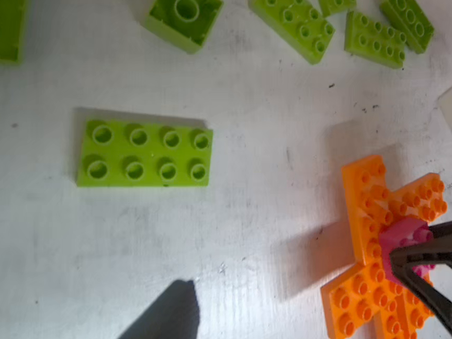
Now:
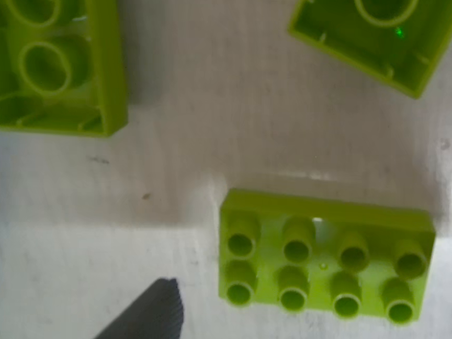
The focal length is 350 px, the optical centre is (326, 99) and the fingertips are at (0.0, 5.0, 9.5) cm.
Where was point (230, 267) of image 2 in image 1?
[89, 158]
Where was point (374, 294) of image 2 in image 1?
[183, 168]
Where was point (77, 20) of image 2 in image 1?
out of view
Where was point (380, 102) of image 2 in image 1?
[182, 67]
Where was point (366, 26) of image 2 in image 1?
[179, 21]
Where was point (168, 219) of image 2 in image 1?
[38, 131]
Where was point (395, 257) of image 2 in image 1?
[194, 139]
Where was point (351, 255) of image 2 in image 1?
[172, 141]
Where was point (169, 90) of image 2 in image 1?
[48, 54]
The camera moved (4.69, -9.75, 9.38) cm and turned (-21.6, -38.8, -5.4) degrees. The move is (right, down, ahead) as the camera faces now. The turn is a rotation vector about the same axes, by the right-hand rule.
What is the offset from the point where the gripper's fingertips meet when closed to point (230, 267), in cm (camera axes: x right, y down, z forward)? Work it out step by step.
Same point in image 1: (89, 158)
Lens distortion: small
Corrected for the turn = (89, 158) rotated by (21.6, 38.8, 5.4) degrees = (358, 12)
Shift in y = 12 - 267 = -255 px
Pixels from centre = 12 - 99 = -87 px
Depth = (focal length * move down - pixels from centre * move ahead) / shift = (350 * (-9.75) - (-87) * 9.38) / (-255) = (-3412.5 - (-816.06)) / (-255) = -2596.44 / (-255) = 10.2 cm
Right of the camera: about -2.8 cm
Down from the camera: about 4.6 cm
From the fingertips = (right, down, depth) - fingertips = (-2.8, 4.6, 10.2) - (0.0, 5.0, 9.5) = (-2.8, -0.4, 0.7) cm
If I closed now, would that point be between the fingertips? maybe
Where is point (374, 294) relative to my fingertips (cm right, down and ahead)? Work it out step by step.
Same point in image 1: (183, 168)
Lens distortion: small
Corrected for the turn = (183, 168) rotated by (21.6, 38.8, 5.4) degrees = (434, 27)
Shift in y = 27 - 294 = -267 px
Pixels from centre = 27 - 99 = -72 px
Depth = (focal length * move down - pixels from centre * move ahead) / shift = (350 * (-9.75) - (-72) * 9.38) / (-267) = (-3412.5 - (-675.36)) / (-267) = -2737.14 / (-267) = 10.3 cm
Right of the camera: about 1.4 cm
Down from the camera: about 5.4 cm
From the fingertips = (right, down, depth) - fingertips = (1.4, 5.4, 10.3) - (0.0, 5.0, 9.5) = (1.4, 0.4, 0.8) cm
If I closed now, would that point be between the fingertips? maybe
